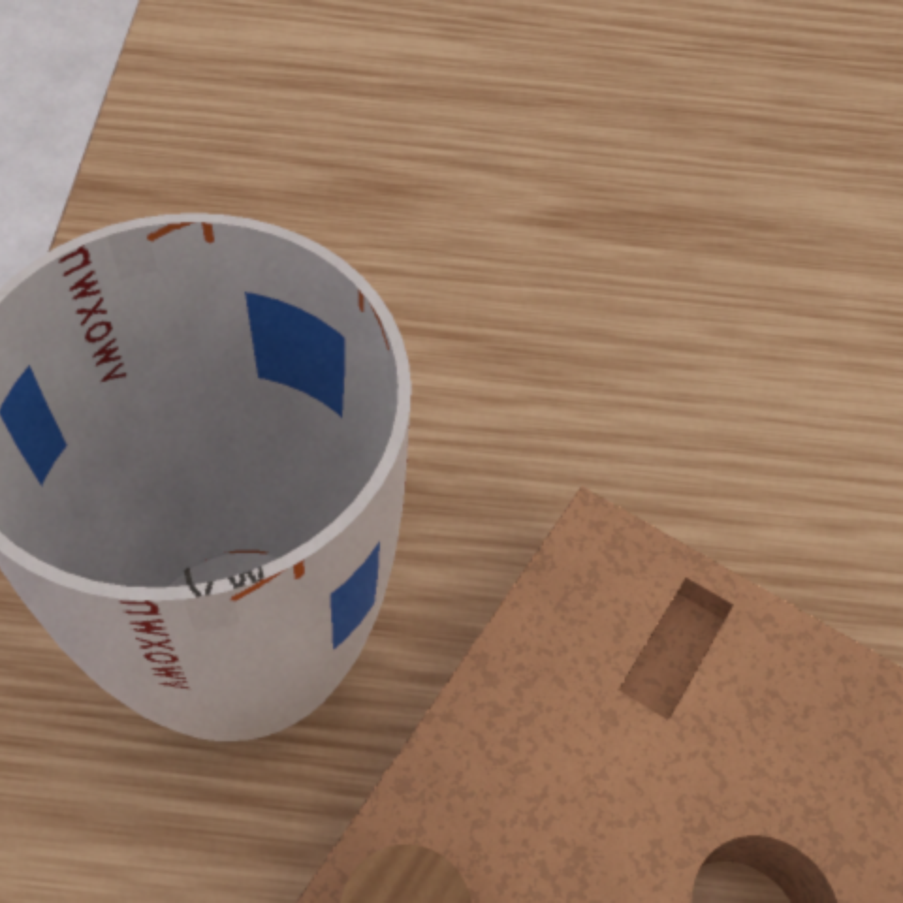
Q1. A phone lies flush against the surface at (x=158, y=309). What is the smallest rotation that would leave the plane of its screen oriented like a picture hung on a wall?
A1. 1 degree

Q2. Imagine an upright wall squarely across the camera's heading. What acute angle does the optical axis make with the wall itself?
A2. 32 degrees

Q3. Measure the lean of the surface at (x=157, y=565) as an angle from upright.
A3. 17 degrees

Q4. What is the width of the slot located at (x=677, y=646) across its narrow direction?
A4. 1.4 centimeters

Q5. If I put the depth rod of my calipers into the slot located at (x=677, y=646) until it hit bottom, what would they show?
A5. 1.0 centimeters

